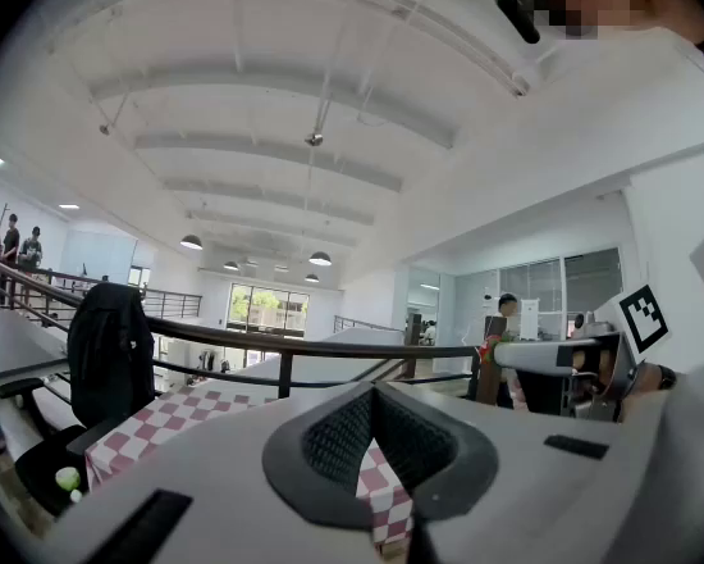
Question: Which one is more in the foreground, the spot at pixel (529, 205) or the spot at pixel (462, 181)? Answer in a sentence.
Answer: In the comparison between the spot at pixel (529, 205) and the spot at pixel (462, 181), the closer to the camera is the spot at pixel (529, 205).

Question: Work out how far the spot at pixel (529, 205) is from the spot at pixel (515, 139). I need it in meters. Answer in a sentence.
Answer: The Euclidean distance from the spot at pixel (529, 205) to the spot at pixel (515, 139) measures 0.79 m.

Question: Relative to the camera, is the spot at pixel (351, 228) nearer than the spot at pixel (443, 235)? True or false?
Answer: false

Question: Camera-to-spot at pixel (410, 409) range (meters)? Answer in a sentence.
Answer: The camera depth at the spot at pixel (410, 409) is 0.07 m.

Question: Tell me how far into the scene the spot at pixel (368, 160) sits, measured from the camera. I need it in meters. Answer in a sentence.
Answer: The camera's distance to the spot at pixel (368, 160) comes out to 3.05 m.

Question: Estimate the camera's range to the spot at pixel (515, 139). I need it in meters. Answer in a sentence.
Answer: The spot at pixel (515, 139) has a depth from the camera of 1.29 m.

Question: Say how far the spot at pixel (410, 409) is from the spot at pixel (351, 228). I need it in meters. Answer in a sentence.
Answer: The spot at pixel (351, 228) lies at a distance from the spot at pixel (410, 409) of about 5.20 m.

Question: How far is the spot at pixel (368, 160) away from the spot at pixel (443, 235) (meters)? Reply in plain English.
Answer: Straight-line distance, the spot at pixel (368, 160) to the spot at pixel (443, 235): 1.89 m.

